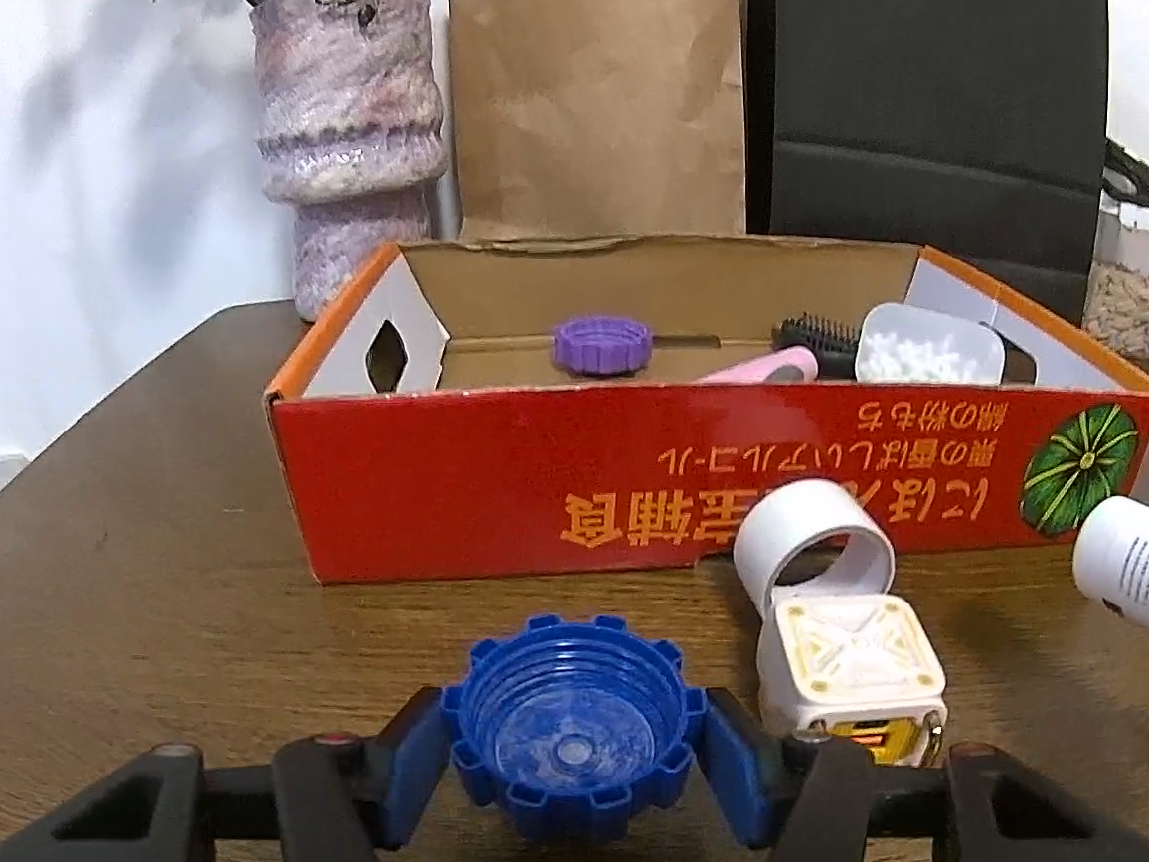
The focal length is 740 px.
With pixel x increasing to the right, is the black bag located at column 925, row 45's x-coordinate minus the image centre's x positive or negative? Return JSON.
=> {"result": "positive"}
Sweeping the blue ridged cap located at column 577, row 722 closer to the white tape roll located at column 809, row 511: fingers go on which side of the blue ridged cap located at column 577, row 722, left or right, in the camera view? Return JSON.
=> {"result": "left"}
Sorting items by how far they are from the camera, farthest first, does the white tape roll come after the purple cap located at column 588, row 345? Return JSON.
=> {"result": "yes"}
